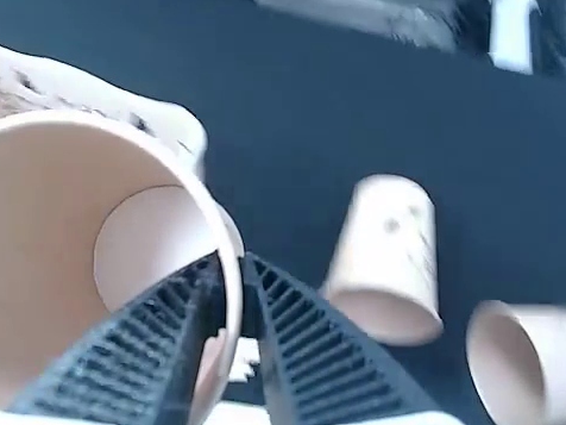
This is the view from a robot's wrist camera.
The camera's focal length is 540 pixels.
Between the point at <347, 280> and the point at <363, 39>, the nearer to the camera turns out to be the point at <347, 280>.
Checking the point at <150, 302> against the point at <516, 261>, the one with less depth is the point at <150, 302>.
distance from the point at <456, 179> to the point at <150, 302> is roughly 35 cm
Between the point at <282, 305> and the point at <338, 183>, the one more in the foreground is the point at <282, 305>.
